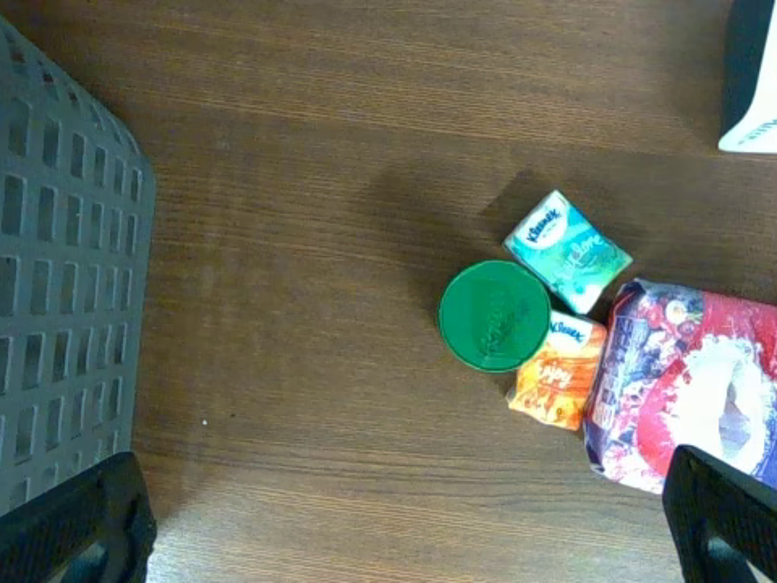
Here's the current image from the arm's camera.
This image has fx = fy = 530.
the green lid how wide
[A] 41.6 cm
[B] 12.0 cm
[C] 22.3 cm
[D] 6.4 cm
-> [D]
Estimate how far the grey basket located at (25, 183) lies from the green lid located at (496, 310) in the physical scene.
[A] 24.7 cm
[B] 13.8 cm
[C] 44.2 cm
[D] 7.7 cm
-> [A]
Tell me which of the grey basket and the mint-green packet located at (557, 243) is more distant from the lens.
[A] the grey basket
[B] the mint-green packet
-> [B]
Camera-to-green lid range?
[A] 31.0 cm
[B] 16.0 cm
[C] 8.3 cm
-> [A]
